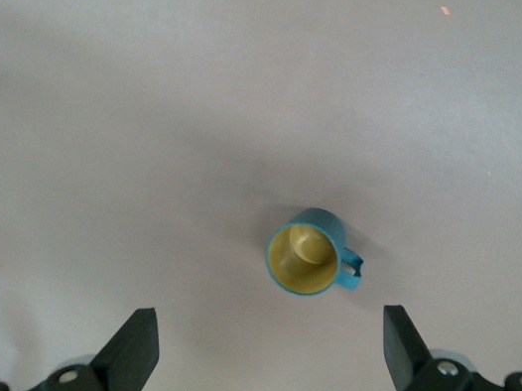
How far apart sideways are the gripper tips and the cup, and in what direction, in inches?
1.1 inches right
how far do I still have to push forward to be even with the cup
In inches, please.
around 12.4 inches
